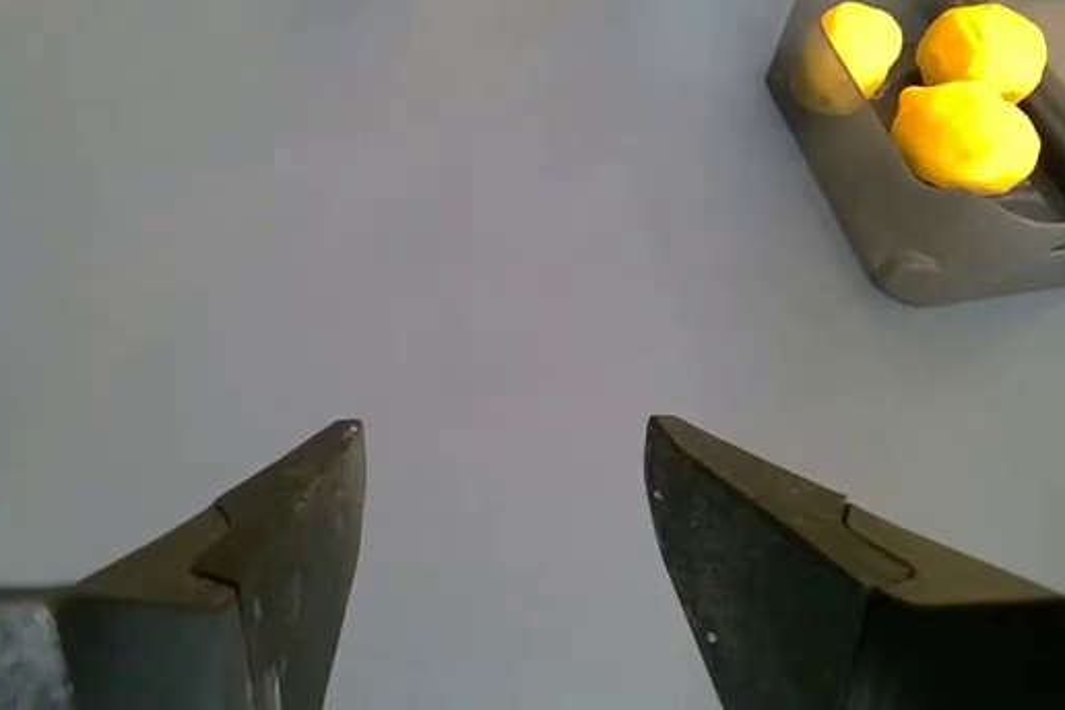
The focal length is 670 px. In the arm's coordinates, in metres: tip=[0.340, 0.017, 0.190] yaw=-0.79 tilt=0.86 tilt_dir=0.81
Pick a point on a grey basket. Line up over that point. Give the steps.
Grey basket: pixel (950, 246)
Going straight down, the gripper lands at: (478, 609)
Gap right in the image ≈ 0.216 m
Gap up in the image ≈ 0.149 m
Image right, in the arm's axes = (cos(yaw), sin(yaw)) = (cos(-0.79), sin(-0.79)) = (0.704, -0.710)
Image up, in the arm's axes = (-sin(yaw), cos(yaw)) = (0.710, 0.704)
Move = gap right * image right + gap up * image up = 0.216 * (0.704, -0.710) + 0.149 * (0.710, 0.704) = (0.258, -0.048) m
Target = tip + move = (0.340, 0.017) + (0.258, -0.048) = (0.598, -0.031) m
Length of the move = sqrt(0.258^2 + (-0.048)^2) = 0.262 m
Lined up already (within 0.02 m)? 0.262 >= 0.02, so no
